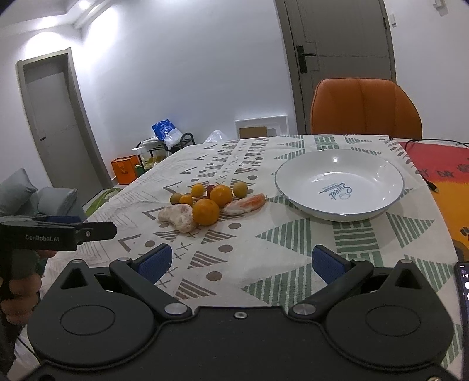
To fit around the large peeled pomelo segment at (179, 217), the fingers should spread forty-two millimetres.
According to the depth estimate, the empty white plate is three hundred forty-three millimetres from the camera.
